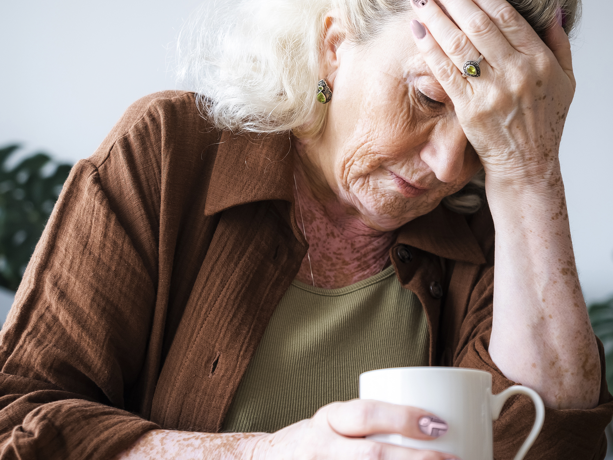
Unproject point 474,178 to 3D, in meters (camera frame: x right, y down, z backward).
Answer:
(0.25, -0.08, -1.24)

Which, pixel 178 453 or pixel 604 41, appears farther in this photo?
pixel 604 41

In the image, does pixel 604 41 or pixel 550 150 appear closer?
pixel 550 150

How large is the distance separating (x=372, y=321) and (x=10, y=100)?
2.33 m

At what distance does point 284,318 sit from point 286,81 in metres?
0.32

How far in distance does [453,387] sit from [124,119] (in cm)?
60

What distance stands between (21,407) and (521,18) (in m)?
0.67

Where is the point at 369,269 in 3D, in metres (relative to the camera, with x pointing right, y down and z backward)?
(0.09, 0.05, -1.14)

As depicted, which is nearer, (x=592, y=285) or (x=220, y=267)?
(x=220, y=267)

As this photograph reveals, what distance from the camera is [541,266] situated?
971 mm

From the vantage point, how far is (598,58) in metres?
3.23

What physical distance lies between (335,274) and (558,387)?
1.09ft

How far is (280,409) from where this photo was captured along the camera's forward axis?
3.26ft

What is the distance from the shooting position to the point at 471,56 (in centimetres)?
93

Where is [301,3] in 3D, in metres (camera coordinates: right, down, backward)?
(-0.01, -0.32, -1.14)

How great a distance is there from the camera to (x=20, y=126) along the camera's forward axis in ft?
9.92

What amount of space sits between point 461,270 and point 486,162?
215 mm

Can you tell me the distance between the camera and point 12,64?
3.03m

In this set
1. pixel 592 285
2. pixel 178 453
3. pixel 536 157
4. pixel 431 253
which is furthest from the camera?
pixel 592 285

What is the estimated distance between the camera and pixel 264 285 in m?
1.04

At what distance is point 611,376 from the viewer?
295cm

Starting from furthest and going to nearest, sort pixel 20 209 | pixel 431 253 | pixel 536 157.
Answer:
pixel 20 209
pixel 431 253
pixel 536 157

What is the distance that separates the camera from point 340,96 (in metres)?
1.09
